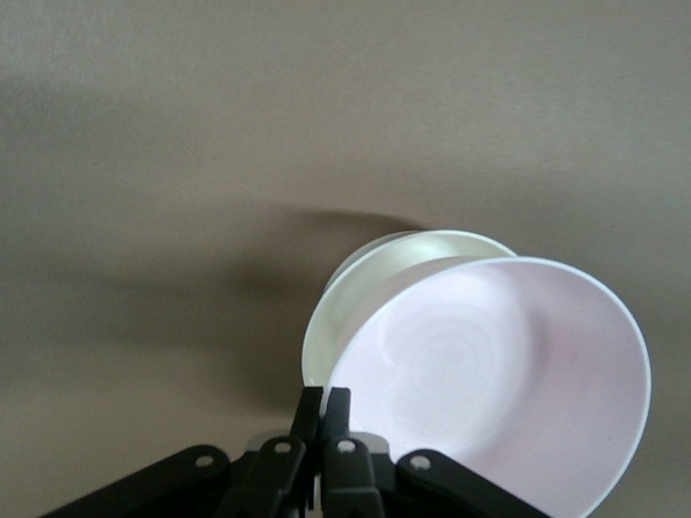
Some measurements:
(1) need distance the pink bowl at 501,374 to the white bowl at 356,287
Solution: approx. 7.2 centimeters
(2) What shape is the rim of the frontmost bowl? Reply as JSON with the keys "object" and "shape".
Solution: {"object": "rim of the frontmost bowl", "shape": "round"}
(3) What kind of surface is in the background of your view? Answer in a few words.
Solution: A plain beige-grey surface
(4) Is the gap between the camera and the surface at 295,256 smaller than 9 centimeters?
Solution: no
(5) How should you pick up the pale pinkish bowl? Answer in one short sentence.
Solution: Grip it gently by the rim and lift it slowly, so the bowl behind it isn't dragged along.
